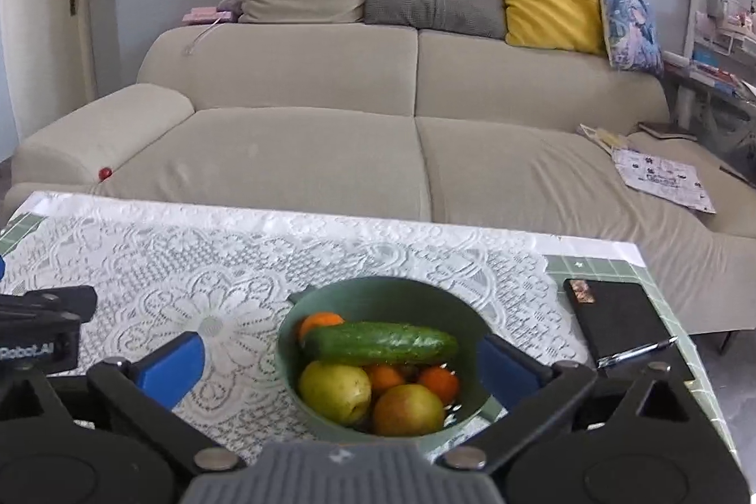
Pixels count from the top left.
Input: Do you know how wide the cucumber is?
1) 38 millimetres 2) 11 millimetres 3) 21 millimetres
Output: 1)
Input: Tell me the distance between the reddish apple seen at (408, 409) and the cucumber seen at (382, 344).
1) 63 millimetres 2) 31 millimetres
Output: 1)
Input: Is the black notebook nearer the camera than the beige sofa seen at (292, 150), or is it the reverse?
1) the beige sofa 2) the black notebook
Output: 2)
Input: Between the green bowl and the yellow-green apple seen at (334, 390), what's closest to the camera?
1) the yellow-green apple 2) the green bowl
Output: 1)
